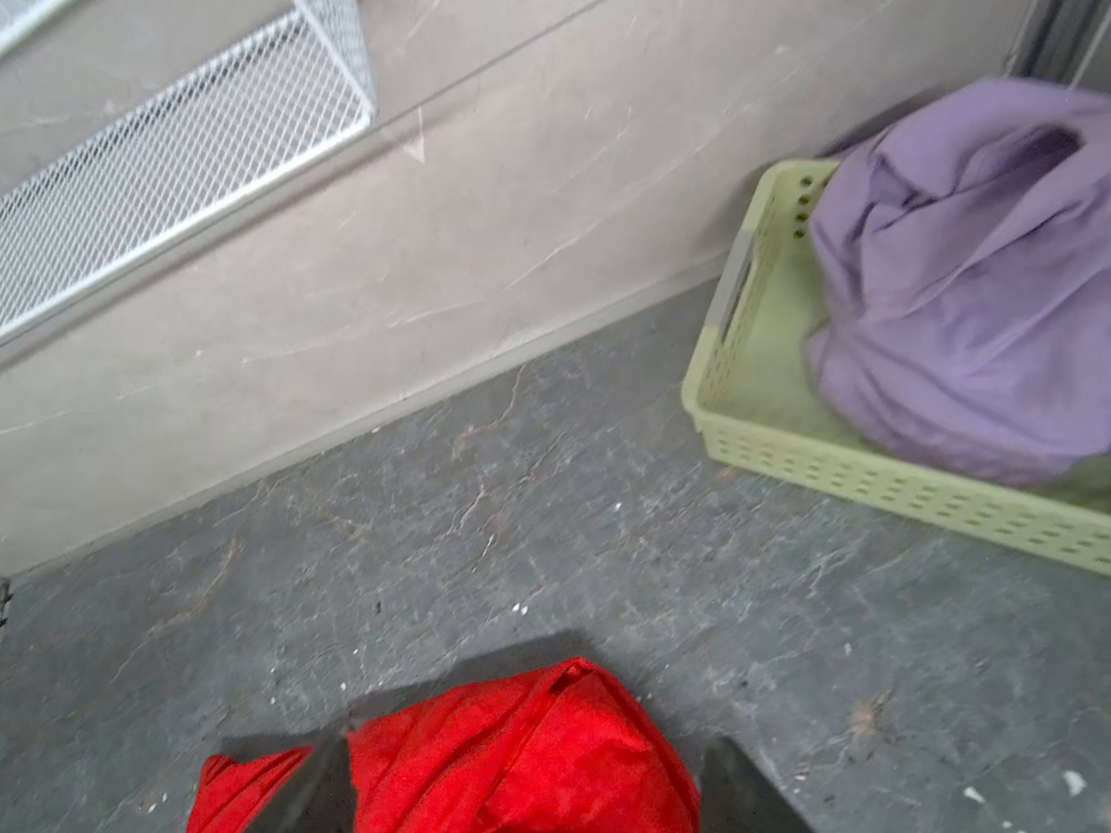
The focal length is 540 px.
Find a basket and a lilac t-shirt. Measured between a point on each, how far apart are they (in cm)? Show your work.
Basket: at (876, 476), depth ~ 32.6 cm
Lilac t-shirt: at (1026, 302), depth ~ 30.2 cm
Difference in the image plane ~ 11.5 cm
Depth difference = 32.6 - 30.2 = 2.4 cm
Total distance = sqrt(difference in the image plane**2 + depth difference**2) = sqrt(11.5**2 + 2.4**2) = 11.7 cm
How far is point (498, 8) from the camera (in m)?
0.315
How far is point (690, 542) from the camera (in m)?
0.404
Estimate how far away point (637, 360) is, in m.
0.480
